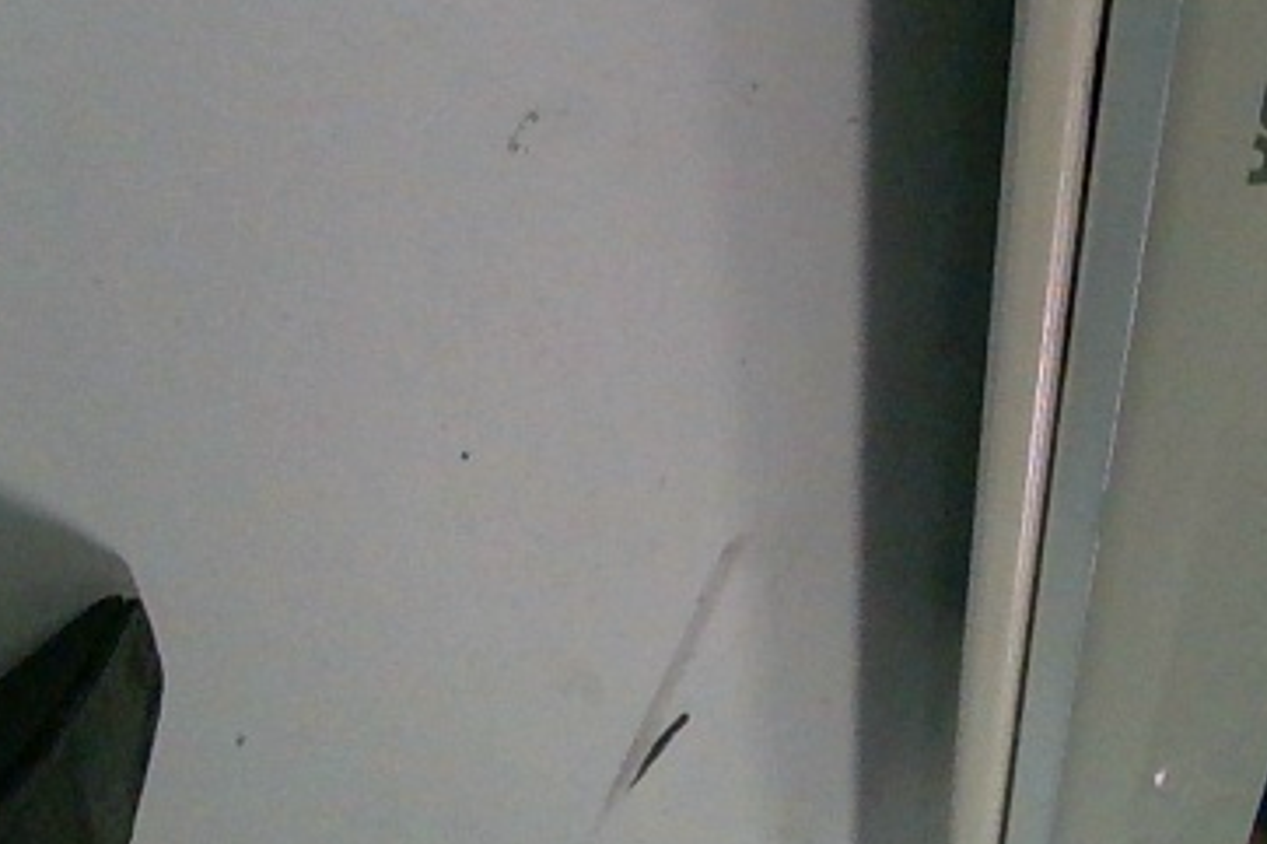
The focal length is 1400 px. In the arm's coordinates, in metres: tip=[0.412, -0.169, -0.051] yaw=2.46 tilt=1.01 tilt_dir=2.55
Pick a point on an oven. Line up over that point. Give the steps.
Oven: pixel (1181, 618)
Spot straight below the gripper: (373, 488)
Gap right in the picture: about 0.082 m
Gap up in the picture: about -0.041 m
Picture right, in the arm's axes = (cos(yaw), sin(yaw)) = (cos(2.46), sin(2.46)) = (-0.777, 0.630)
Picture up, in the arm's axes = (-sin(yaw), cos(yaw)) = (-0.630, -0.777)
Move = gap right * picture right + gap up * picture up = 0.082 * (-0.777, 0.630) + (-0.041) * (-0.630, -0.777) = (-0.038, 0.084) m
Target = tip + move = (0.412, -0.169) + (-0.038, 0.084) = (0.374, -0.085) m
Distance to move = sqrt((-0.038)^2 + 0.084^2) = 0.092 m
Lined up before moving (within 0.02 m)? 0.092 >= 0.02, so no
